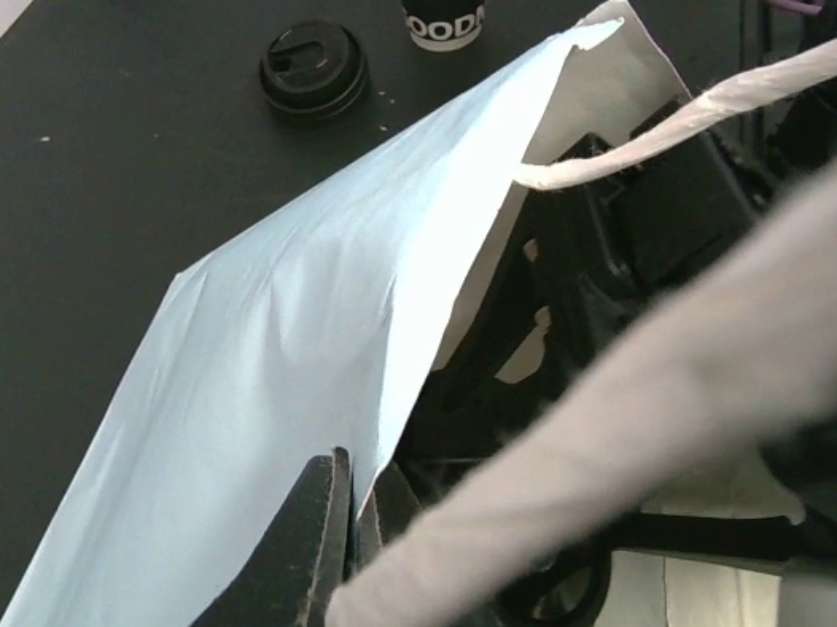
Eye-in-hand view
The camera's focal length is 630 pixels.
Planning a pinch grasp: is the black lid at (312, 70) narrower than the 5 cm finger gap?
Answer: No
